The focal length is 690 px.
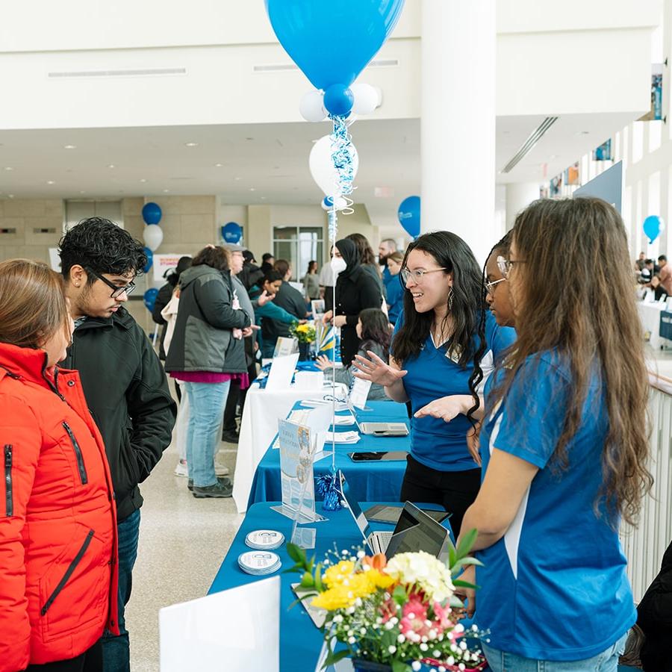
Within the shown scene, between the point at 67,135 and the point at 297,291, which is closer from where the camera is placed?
the point at 297,291

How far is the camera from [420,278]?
211 centimetres

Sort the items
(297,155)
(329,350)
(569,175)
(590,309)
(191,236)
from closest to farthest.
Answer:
(590,309), (329,350), (297,155), (191,236), (569,175)

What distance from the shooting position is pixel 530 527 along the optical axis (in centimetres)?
110

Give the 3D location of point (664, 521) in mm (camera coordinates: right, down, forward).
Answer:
(1147, 649, 2418)

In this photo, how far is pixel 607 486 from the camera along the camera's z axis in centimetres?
107

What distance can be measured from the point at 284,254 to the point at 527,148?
437 inches

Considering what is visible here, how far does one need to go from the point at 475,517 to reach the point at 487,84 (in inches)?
233

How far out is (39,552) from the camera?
1.31 m

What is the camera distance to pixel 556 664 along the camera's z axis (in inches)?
43.7

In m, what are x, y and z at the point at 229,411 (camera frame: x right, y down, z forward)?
(-0.87, 0.61, 5.62)

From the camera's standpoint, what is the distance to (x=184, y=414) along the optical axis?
4.71m

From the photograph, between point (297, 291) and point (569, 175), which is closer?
point (297, 291)

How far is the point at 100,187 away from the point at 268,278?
328 inches

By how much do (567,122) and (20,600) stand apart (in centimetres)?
759

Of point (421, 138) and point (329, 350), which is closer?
point (329, 350)

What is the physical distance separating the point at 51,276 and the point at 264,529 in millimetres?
917

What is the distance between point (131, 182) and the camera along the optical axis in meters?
12.7

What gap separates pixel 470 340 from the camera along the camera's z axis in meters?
2.07

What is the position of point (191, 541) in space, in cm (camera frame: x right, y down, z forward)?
(-75, 107, 359)

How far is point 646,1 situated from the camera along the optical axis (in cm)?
668

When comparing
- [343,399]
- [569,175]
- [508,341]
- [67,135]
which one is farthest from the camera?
[569,175]

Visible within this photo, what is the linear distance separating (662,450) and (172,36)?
664 cm
